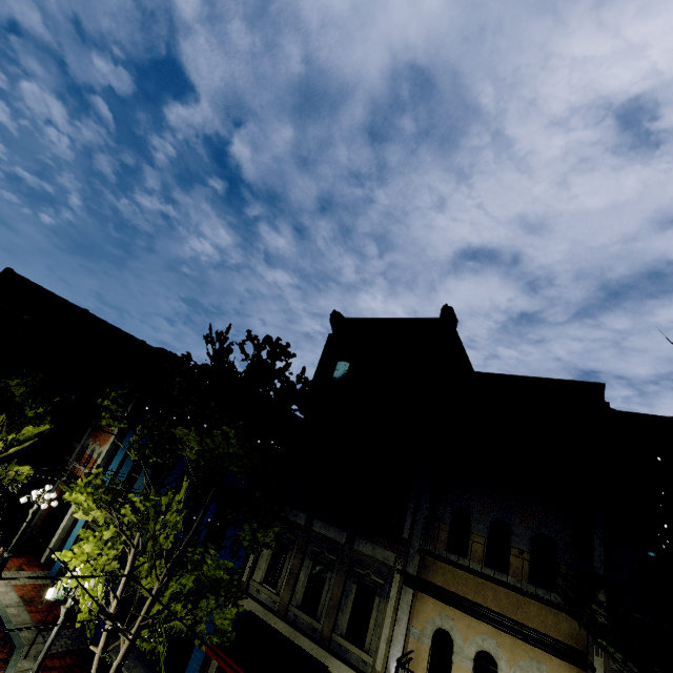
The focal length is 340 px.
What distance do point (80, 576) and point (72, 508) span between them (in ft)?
57.7

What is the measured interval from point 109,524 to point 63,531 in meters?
12.7

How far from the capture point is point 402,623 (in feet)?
28.5

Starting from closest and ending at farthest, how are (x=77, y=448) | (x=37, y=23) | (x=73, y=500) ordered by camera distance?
(x=73, y=500)
(x=77, y=448)
(x=37, y=23)

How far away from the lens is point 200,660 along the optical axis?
10.3 meters

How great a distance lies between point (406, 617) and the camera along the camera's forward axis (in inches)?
342

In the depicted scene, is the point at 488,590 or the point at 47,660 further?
the point at 47,660

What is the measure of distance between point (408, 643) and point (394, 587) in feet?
3.85

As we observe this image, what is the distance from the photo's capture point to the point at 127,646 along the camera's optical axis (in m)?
8.38

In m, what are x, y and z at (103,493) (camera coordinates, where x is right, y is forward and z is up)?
(-10.44, 15.08, -7.04)

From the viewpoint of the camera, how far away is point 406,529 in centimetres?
964

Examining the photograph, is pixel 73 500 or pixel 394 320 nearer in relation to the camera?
pixel 73 500

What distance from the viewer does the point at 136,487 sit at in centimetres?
1608

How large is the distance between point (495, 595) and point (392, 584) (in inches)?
101

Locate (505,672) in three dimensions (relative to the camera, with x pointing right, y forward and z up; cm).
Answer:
(375, 747, -746)

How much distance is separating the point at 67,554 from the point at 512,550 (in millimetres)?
10870

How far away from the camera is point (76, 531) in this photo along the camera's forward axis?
52.8ft

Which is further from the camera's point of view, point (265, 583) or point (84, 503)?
point (265, 583)

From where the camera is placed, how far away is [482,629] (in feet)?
26.3

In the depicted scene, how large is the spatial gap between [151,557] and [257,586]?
13.9 feet

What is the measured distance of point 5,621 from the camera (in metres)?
11.8

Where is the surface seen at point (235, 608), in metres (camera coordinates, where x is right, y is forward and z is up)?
(-2.52, 8.34, -6.74)

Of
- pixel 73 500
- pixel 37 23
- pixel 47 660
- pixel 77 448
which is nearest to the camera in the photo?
pixel 73 500
